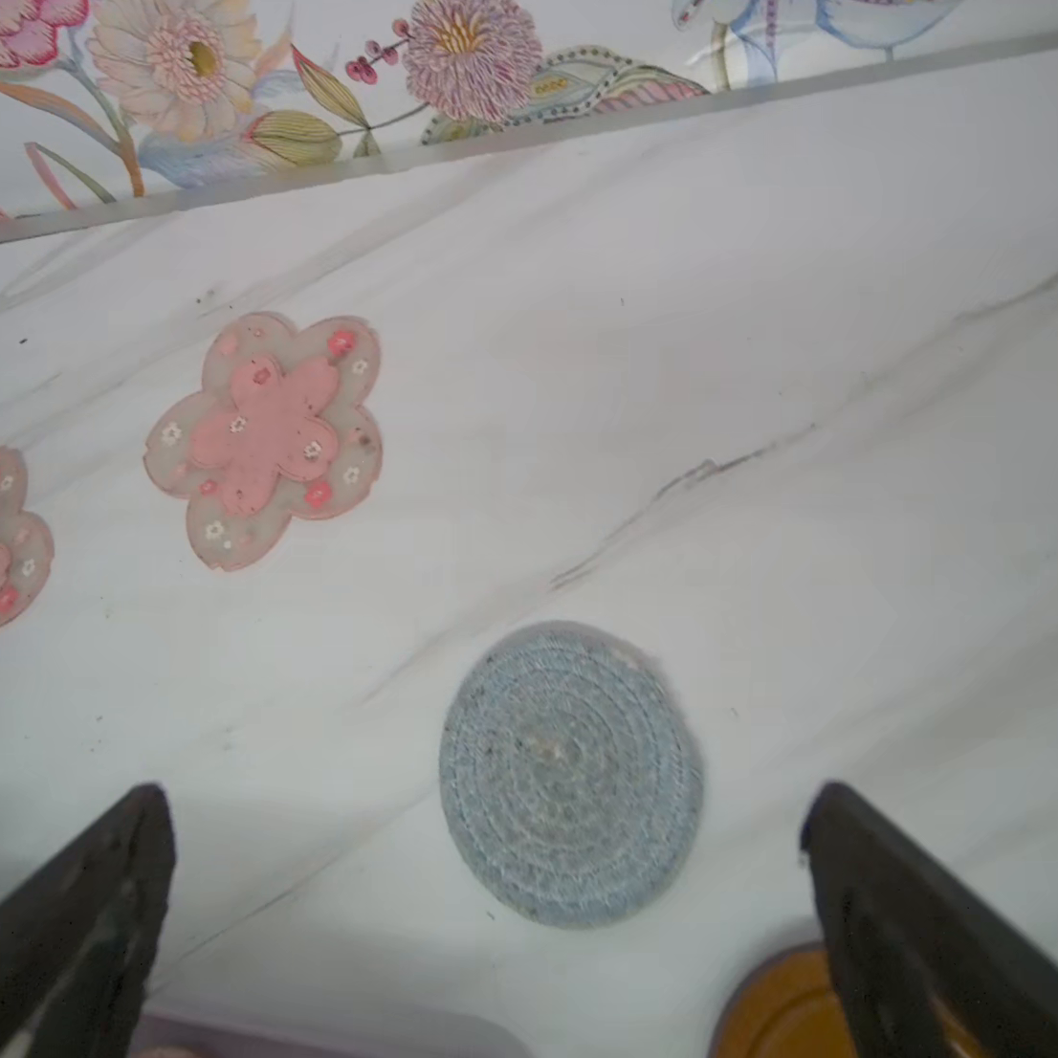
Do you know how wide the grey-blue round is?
10.6 cm.

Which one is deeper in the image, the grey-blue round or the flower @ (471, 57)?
The flower.

